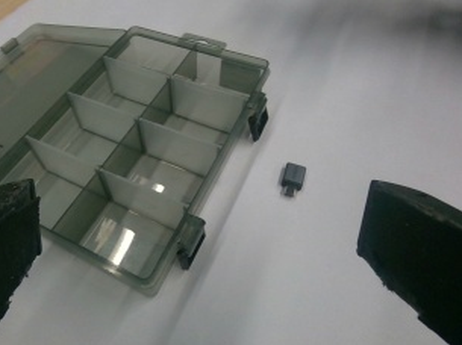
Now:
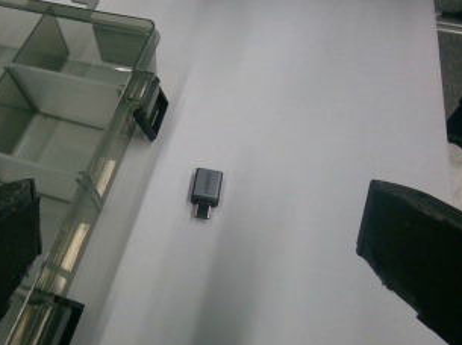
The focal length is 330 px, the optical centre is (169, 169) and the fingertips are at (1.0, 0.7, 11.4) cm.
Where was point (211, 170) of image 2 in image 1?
[298, 165]
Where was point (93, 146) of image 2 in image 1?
[212, 140]
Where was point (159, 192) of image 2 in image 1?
[258, 176]
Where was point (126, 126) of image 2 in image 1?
[240, 126]
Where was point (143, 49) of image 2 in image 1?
[256, 79]
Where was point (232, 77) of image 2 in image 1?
[316, 107]
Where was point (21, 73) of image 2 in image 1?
[176, 83]
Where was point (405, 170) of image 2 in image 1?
[449, 185]
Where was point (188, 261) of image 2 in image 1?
[277, 222]
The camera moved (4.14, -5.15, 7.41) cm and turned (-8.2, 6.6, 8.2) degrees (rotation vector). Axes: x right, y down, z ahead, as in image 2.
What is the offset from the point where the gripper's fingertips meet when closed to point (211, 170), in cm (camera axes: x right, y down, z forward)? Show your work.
Same point in image 1: (298, 165)
Lens distortion: small
Corrected for the turn = (298, 165) rotated by (8.2, -6.6, -8.2) degrees = (252, 103)
Parallax in y = 103 - 170 = -67 px
Pixels from centre = 103 - 169 = -66 px
Depth = (focal length * move down - pixels from centre * move ahead) / parallax = (330 * (-5.15) - (-66) * 7.41) / (-67) = (-1699.5 - (-489.06)) / (-67) = -1210.44 / (-67) = 18.1 cm
Right of the camera = (x - centre x) * depth / focal length = (211 - 169) * 18.1 / 330 = 2.3 cm
Down from the camera = (y - centre y) * depth / focal length = (170 - 169) * 18.1 / 330 = 0.1 cm
From the fingertips = (right, down, depth) - fingertips = (2.3, 0.1, 18.1) - (1.0, 0.7, 11.4) = (1.3, -0.6, 6.7) cm
Between the fingers? no
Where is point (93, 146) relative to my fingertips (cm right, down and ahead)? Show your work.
Same point in image 1: (212, 140)
Lens distortion: small
Corrected for the turn = (212, 140) rotated by (8.2, -6.6, -8.2) degrees = (166, 89)
Parallax in x = 166 - 93 = 73 px
Pixels from centre = 166 - 169 = -3 px
Depth = (focal length * move right - pixels from centre * move ahead) / parallax = (330 * 4.14 - (-3) * 7.41) / 73 = (1366.2 - (-22.23)) / 73 = 1388.43 / 73 = 19.0 cm
Right of the camera = (x - centre x) * depth / focal length = (93 - 169) * 19.0 / 330 = -4.4 cm
Down from the camera = (y - centre y) * depth / focal length = (146 - 169) * 19.0 / 330 = -1.3 cm
From the fingertips = (right, down, depth) - fingertips = (-4.4, -1.3, 19.0) - (1.0, 0.7, 11.4) = (-5.4, -2.0, 7.6) cm
Between the fingers? no
